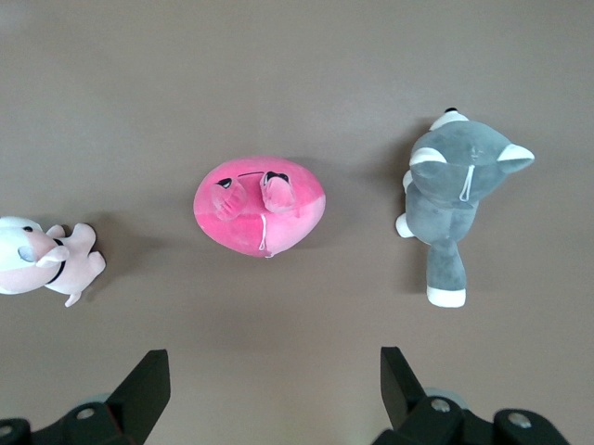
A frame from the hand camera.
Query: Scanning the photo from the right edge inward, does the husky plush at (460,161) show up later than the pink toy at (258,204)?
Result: no
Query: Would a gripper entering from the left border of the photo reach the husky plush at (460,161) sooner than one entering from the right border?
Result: no
